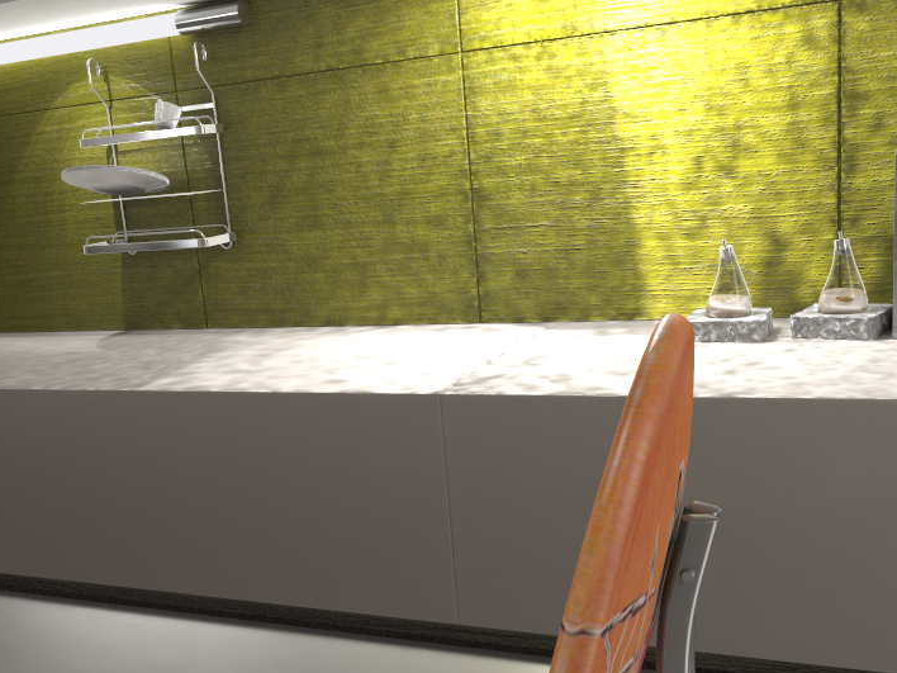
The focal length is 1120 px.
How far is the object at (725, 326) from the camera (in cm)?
149.7
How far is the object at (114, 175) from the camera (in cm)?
192.2
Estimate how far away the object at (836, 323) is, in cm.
144.3
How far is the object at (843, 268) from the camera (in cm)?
143.0
